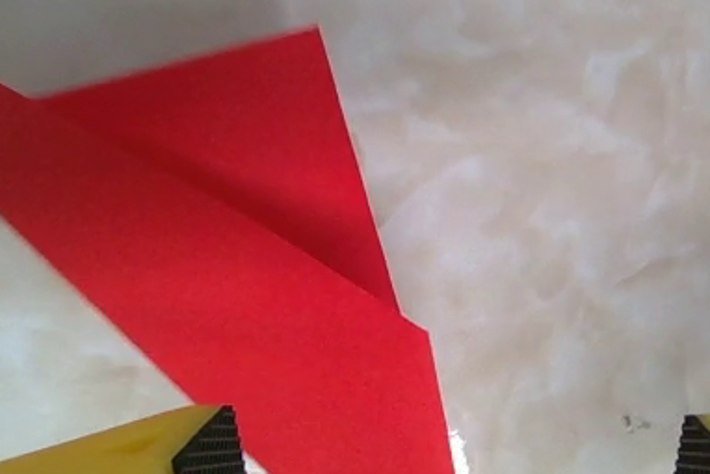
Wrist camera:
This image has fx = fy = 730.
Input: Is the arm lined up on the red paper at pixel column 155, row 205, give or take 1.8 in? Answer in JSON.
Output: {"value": false}
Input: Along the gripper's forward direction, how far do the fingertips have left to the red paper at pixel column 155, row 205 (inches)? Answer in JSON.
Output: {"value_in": 2.6}
